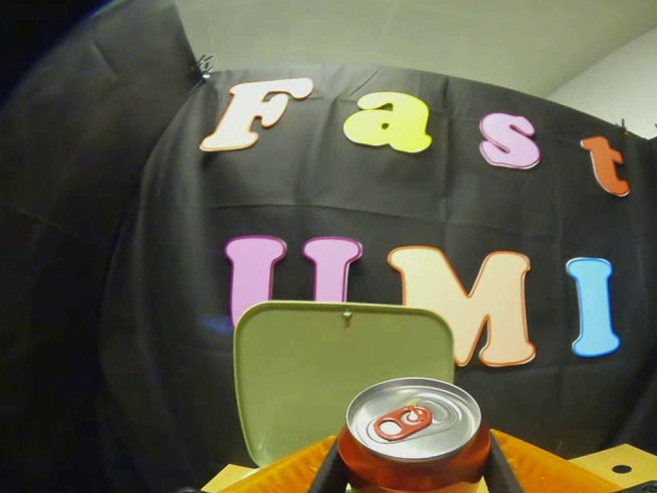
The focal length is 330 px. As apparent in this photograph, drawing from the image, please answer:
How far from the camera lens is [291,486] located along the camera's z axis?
75 millimetres

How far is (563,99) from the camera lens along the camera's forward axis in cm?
147.3

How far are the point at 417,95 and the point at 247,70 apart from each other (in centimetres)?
55.9

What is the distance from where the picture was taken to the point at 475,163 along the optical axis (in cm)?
73.1

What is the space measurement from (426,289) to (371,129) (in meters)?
0.473

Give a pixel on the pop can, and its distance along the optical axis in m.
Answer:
[413,461], 0.072 m

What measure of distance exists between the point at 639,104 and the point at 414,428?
165.7 centimetres

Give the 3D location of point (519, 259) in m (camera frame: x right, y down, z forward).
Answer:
(0.424, 0.022, 0.627)

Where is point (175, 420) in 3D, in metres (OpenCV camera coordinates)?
(-0.409, 0.439, 0.610)

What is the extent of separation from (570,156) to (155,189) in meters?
1.173

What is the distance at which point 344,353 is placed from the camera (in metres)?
0.220

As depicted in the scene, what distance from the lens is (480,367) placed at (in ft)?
1.840

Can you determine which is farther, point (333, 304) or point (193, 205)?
point (193, 205)

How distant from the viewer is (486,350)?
0.567m

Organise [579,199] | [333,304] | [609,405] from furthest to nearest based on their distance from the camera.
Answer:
[579,199]
[609,405]
[333,304]

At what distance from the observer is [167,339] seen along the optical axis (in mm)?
662

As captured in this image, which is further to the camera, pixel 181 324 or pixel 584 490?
pixel 181 324

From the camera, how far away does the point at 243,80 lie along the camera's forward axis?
875 millimetres
